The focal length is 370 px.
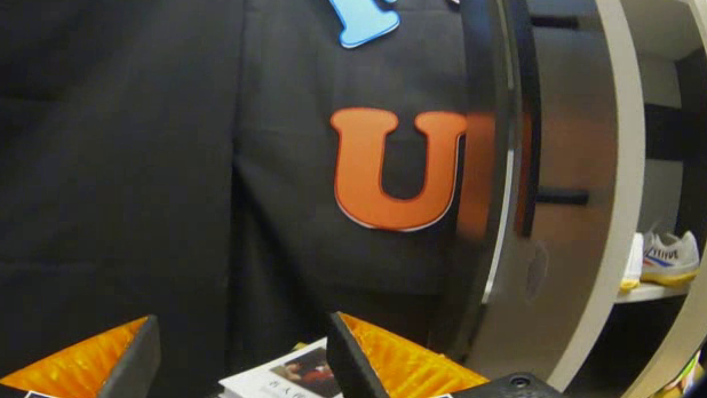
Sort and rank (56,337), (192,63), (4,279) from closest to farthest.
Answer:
(4,279) → (56,337) → (192,63)

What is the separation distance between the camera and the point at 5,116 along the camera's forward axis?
392 mm

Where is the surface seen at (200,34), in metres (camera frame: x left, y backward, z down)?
(0.369, -0.776, -0.473)

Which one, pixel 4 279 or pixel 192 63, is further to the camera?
pixel 192 63

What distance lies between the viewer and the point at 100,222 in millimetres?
591

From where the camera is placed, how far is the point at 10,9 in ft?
1.11

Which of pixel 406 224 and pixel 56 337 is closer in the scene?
pixel 56 337

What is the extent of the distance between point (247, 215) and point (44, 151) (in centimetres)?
55.9

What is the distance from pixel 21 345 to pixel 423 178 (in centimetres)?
95.2

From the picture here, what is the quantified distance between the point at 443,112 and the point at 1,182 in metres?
0.93

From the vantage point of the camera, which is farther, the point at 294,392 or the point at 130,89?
the point at 130,89

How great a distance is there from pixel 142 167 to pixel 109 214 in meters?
0.14

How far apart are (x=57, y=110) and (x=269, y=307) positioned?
30.45 inches

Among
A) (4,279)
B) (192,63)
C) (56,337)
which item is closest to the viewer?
(4,279)

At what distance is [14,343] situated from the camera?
41.4cm

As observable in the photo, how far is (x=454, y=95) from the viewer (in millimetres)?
815

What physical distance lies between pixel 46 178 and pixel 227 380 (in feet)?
1.68

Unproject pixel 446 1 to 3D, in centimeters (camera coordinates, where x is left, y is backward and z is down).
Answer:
(-27.8, -80.6, -55.9)

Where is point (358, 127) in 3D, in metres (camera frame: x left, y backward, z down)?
(-0.016, -0.872, -0.194)

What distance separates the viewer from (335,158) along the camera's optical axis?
2.919ft

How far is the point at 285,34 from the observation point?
0.91m

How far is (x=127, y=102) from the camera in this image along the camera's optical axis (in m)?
0.62

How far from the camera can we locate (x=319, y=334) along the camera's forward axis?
3.061ft
